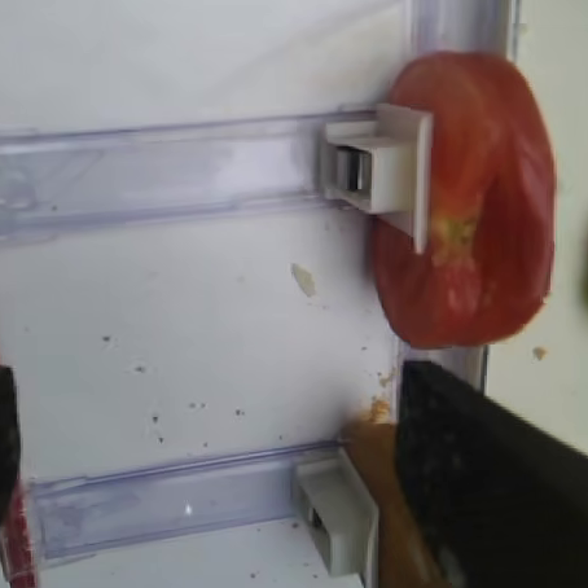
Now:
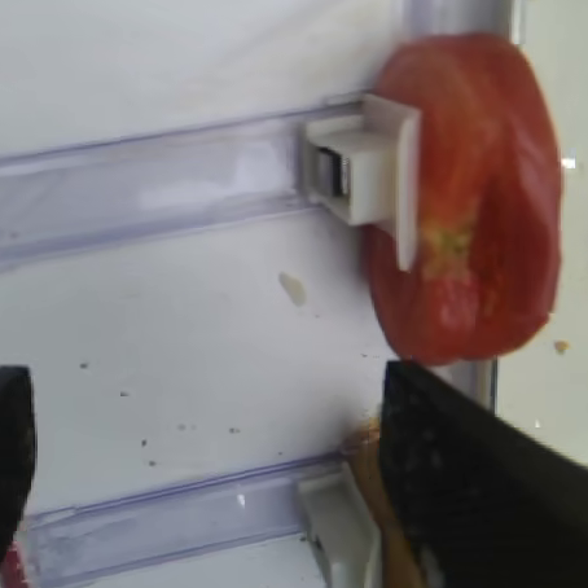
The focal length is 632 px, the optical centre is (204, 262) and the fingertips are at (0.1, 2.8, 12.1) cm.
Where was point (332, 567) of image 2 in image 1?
[331, 540]
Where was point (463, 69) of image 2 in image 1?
[470, 77]
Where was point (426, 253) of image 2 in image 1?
[436, 241]
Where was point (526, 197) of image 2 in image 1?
[525, 193]
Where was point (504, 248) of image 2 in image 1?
[503, 239]
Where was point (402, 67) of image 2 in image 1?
[415, 76]
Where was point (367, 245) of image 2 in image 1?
[372, 242]
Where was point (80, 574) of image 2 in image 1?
[82, 546]
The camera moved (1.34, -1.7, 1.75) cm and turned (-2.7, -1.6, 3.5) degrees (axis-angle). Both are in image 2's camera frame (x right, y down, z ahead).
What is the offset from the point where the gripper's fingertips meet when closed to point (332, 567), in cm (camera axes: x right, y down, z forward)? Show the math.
Match in image 1: (331, 540)
Lens distortion: small
Corrected for the turn = (331, 540) rotated by (2.7, 1.6, -3.5) degrees = (363, 498)
Parallax in y = 498 − 567 = -69 px
Pixels from centre = 498 − 262 = 236 px
Depth = (focal length × move down − pixels from centre × move ahead) / parallax = (632 × (-1.7) − 236 × 1.75) / (-69) = (-1074.4 − 413) / (-69) = -1487.4 / (-69) = 21.6 cm
Right of the camera = (x − centre x) × depth / focal length = (332 − 204) × 21.6 / 632 = 4.4 cm
Down from the camera = (y − centre y) × depth / focal length = (567 − 262) × 21.6 / 632 = 10.4 cm
From the fingertips = (right, down, depth) − fingertips = (4.4, 10.4, 21.6) − (0.1, 2.8, 12.1) = (4.3, 7.6, 9.5) cm
Would closing now pinch that exact spot? no
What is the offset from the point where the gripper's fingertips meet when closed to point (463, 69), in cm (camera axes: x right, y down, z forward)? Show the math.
Match in image 1: (470, 77)
Lens distortion: small
Corrected for the turn = (470, 77) rotated by (2.7, 1.6, -3.5) degrees = (482, 25)
Parallax in y = 25 − 69 = -44 px
Pixels from centre = 25 − 262 = -237 px
Depth = (focal length × move down − pixels from centre × move ahead) / parallax = (632 × (-1.7) − (-237) × 1.75) / (-44) = (-1074.4 − (-414.75)) / (-44) = -659.65 / (-44) = 15.0 cm
Right of the camera = (x − centre x) × depth / focal length = (463 − 204) × 15.0 / 632 = 6.1 cm
Down from the camera = (y − centre y) × depth / focal length = (69 − 262) × 15.0 / 632 = -4.6 cm
From the fingertips = (right, down, depth) − fingertips = (6.1, -4.6, 15.0) − (0.1, 2.8, 12.1) = (6.0, -7.4, 2.9) cm
Would closing now pinch that exact spot? no
